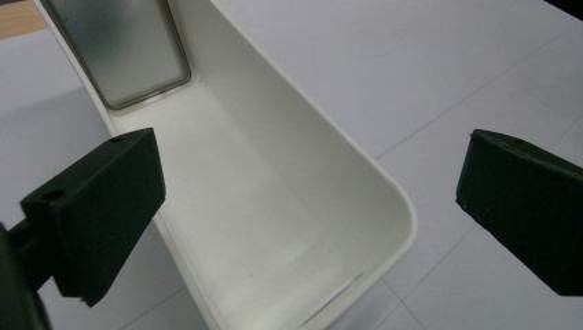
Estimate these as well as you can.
Of the pair point (161,58) and point (112,260), the one farther out is point (161,58).
Looking at point (151,191) and point (118,84), the camera sits closer to point (151,191).
In this image, the depth of point (429,39) is roughly 38 cm.
The distance from the camera to point (520,288) is 22 cm.
The camera sees point (121,30) at a depth of 23 cm.
